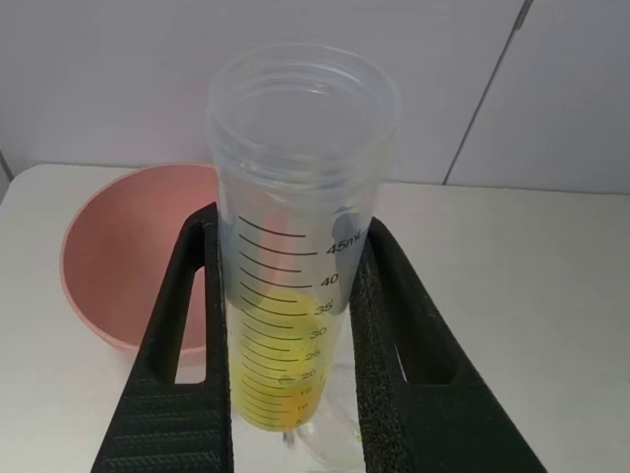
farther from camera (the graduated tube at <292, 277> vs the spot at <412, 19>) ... the spot at <412, 19>
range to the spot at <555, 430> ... 36.9 centimeters
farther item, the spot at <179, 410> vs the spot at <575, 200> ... the spot at <575, 200>
